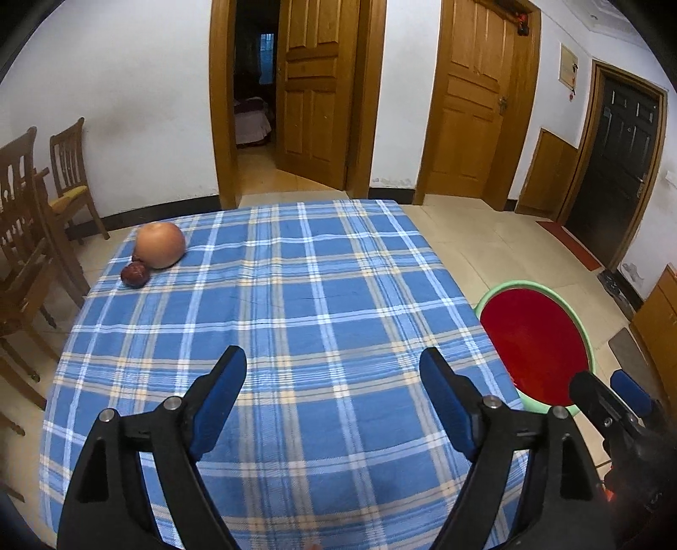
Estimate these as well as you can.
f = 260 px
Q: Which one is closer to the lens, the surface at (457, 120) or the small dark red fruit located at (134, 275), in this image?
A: Should be the small dark red fruit located at (134, 275).
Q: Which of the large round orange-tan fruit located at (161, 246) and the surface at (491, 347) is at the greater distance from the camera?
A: It would be the large round orange-tan fruit located at (161, 246).
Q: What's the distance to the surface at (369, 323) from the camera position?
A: It's roughly 278 millimeters from the lens.
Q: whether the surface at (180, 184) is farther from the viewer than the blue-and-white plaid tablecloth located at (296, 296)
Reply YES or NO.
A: YES.
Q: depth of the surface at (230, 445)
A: Depth: 170 millimeters.
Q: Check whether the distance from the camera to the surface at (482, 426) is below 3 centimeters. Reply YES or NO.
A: NO.
